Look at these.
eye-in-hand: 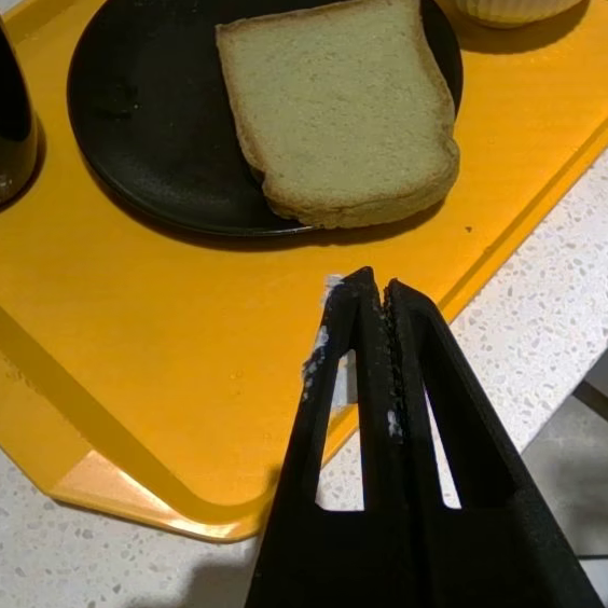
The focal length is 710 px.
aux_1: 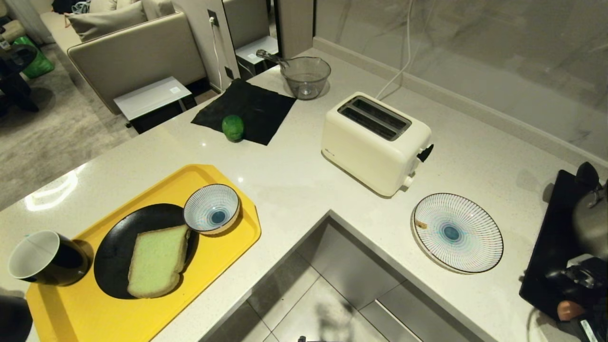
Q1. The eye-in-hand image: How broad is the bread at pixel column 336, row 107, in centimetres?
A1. 10.5 cm

